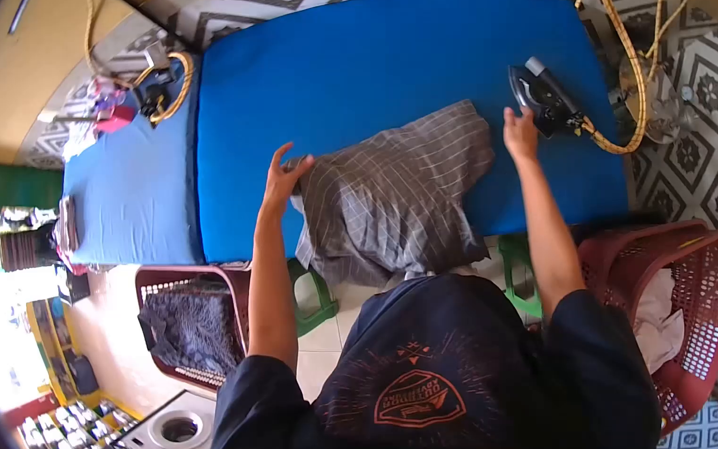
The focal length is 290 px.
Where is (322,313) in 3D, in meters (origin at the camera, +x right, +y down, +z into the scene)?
(-0.163, 0.379, 1.206)

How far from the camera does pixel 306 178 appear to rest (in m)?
0.57

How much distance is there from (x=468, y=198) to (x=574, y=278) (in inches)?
12.63

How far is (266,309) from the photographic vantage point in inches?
16.26

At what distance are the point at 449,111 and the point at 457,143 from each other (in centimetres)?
8.6

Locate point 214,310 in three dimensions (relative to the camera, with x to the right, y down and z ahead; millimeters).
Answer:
(-415, 246, 732)

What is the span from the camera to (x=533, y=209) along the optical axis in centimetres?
40.2

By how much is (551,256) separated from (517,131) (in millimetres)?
246

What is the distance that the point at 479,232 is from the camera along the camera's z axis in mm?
618

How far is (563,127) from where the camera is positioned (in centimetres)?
53.9

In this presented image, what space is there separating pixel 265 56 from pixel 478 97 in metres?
0.64

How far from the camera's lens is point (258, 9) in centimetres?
62.2

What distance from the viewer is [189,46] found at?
0.69m

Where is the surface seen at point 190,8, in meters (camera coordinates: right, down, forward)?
(-0.502, -0.579, 0.542)

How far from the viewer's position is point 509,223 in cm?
62.2

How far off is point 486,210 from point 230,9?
87.3 cm

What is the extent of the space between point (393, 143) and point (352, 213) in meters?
0.17

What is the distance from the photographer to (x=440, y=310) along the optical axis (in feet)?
1.20
